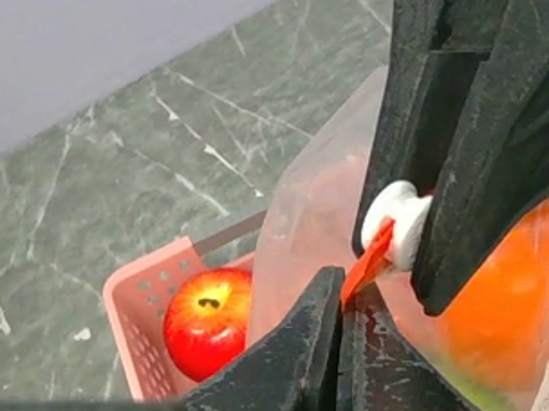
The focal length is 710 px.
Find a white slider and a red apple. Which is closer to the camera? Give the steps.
White slider: at (398, 204), depth ≈ 13.3 cm
Red apple: at (204, 323), depth ≈ 44.1 cm
Comparison: 13.3 < 44.1
Answer: white slider
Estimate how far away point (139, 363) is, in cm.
43.4
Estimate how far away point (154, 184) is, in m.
0.641
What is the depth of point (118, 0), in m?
0.704
